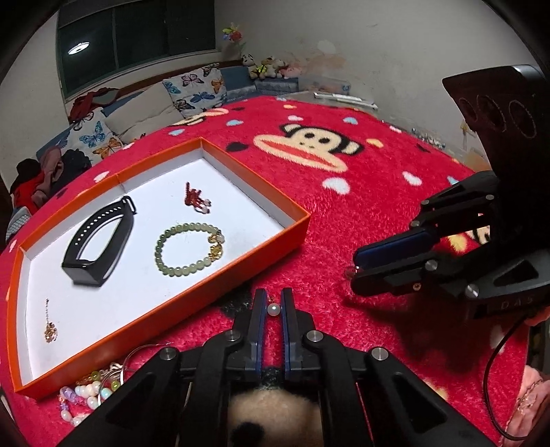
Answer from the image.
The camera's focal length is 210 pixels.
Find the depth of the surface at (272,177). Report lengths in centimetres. 22.7 centimetres
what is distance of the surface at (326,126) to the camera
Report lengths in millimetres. 336 millimetres
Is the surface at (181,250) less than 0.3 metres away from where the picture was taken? yes
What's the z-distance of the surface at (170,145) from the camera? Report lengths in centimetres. 28.8 centimetres
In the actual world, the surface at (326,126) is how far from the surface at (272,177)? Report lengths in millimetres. 200 millimetres
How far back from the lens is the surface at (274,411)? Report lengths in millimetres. 85 millimetres
